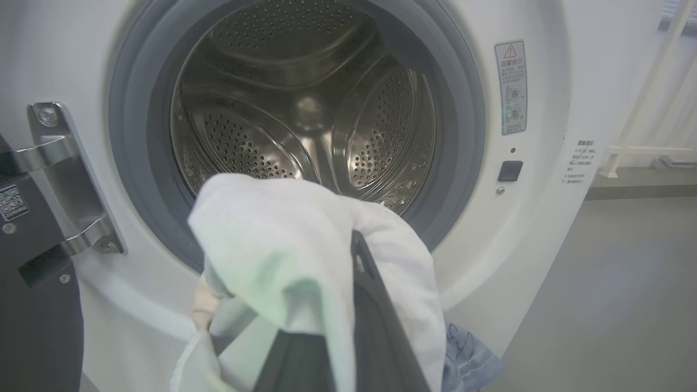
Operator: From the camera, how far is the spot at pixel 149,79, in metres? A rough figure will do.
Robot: Approximately 0.19 metres.
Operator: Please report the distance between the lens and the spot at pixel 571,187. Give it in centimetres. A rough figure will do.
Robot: I'd estimate 27 centimetres.
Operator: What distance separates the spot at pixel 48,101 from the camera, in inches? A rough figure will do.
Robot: 7 inches, roughly.
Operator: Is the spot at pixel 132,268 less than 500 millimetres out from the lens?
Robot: Yes.
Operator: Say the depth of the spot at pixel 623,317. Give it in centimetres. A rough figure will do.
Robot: It's 63 centimetres away.
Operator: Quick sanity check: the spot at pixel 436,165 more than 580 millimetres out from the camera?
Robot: No.
